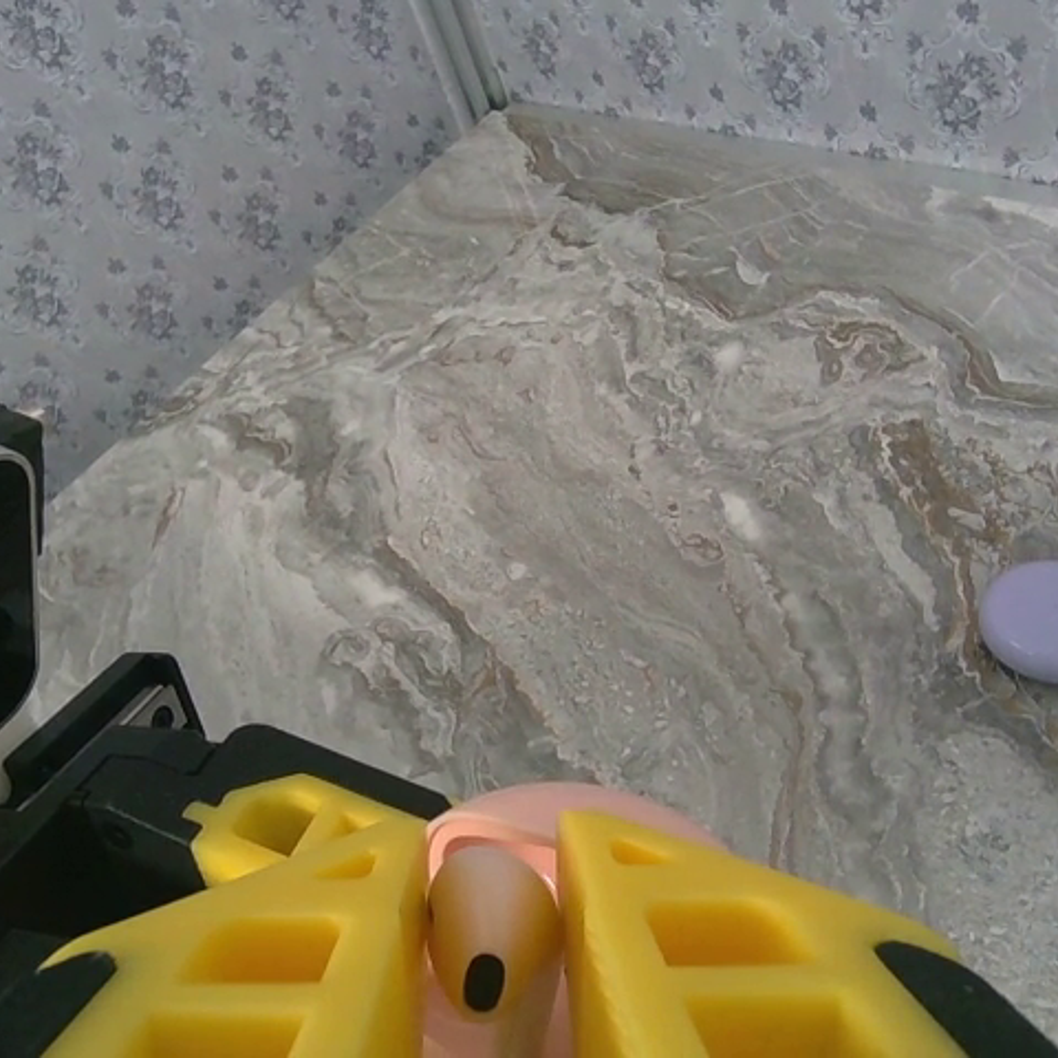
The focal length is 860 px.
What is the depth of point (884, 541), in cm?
38.0
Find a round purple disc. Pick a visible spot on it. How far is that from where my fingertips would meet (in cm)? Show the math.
Where the fingertips would meet: at (493, 855), depth: about 9.4 cm
Round purple disc: at (1056, 618), depth: about 31.8 cm
Ahead = object depth - fingertip depth = 31.8 - 9.4 = 22.4 cm
Right of the fingertips: about 21.2 cm
Down from the fingertips: about -0.2 cm
Distance = sqrt(ahead^2 + right^2 + down^2) = sqrt(22.4^2 + 21.2^2 + (-0.2)^2) = 30.8 cm
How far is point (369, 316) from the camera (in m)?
0.623
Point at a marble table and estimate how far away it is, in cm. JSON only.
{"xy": [657, 397], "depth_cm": 47.7}
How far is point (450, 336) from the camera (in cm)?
57.5
